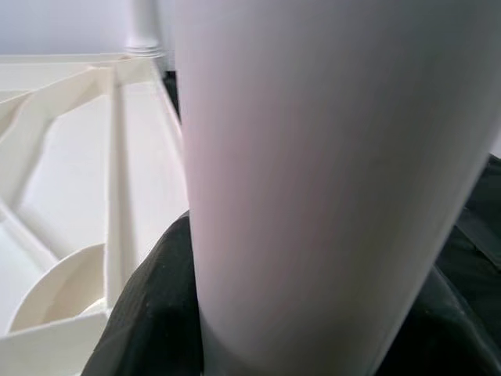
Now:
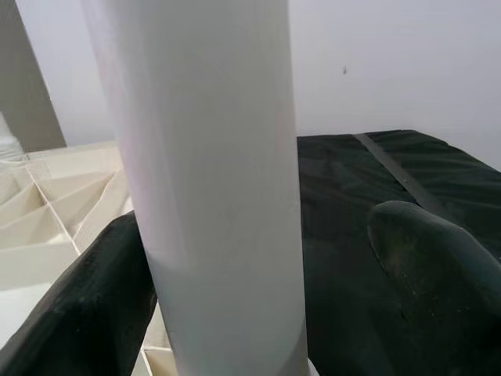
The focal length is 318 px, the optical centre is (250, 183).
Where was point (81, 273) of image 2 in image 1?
on the gripper
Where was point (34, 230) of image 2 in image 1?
out of view
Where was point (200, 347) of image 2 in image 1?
out of view
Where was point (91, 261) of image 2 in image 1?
on the gripper
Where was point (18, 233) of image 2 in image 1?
out of view
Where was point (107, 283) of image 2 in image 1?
on the gripper
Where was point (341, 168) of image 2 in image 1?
hidden
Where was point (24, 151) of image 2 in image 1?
out of view
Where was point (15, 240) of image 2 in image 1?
out of view
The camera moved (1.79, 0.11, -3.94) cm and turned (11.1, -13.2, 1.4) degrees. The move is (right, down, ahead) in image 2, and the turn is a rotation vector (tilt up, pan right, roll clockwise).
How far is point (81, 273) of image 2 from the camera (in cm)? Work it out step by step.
Match in image 1: it moves with the camera, so can't triangulate
Depth by eye: about 6.3 cm
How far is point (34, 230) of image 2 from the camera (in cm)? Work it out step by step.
Match in image 1: out of view, so can't triangulate
Depth by eye: about 30.5 cm
